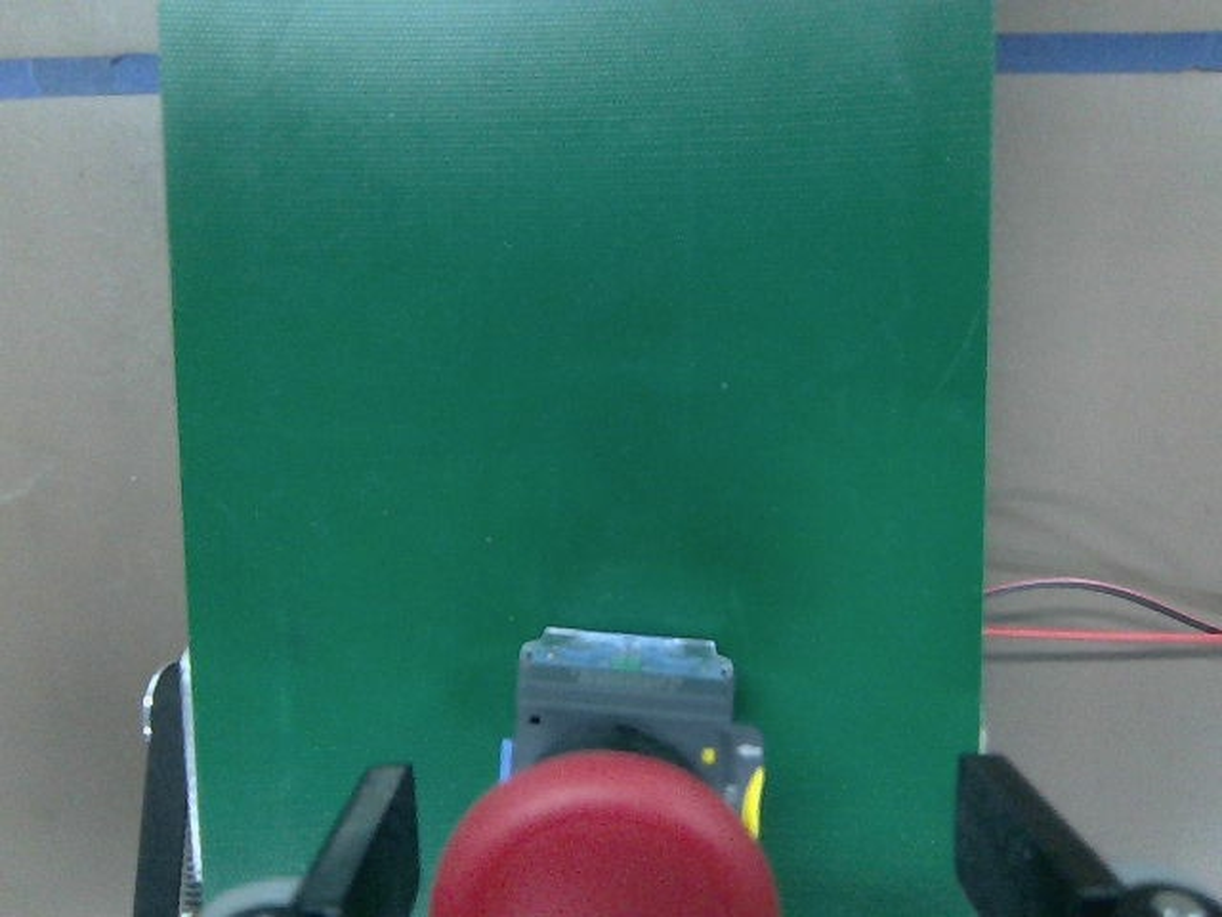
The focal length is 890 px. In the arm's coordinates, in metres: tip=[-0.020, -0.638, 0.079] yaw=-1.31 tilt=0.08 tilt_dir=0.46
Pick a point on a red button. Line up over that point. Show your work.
Red button: pixel (596, 831)
Spot straight below the gripper: (680, 778)
Error right in the picture ≈ -0.014 m
Error up in the picture ≈ 0.002 m
Picture right, in the arm's axes = (cos(yaw), sin(yaw)) = (cos(-1.31), sin(-1.31)) = (0.258, -0.966)
Picture up, in the arm's axes = (-sin(yaw), cos(yaw)) = (0.966, 0.258)
Move = error right × picture right + error up × picture up = -0.014 × (0.258, -0.966) + 0.002 × (0.966, 0.258) = (-0.002, 0.014) m
New position = tip + move = (-0.020, -0.638) + (-0.002, 0.014) = (-0.022, -0.624) m
Distance to move = √((-0.002)² + 0.014²) = 0.014 m
Lined up to begin with (within 0.02 m)? 0.014 < 0.02, so yes
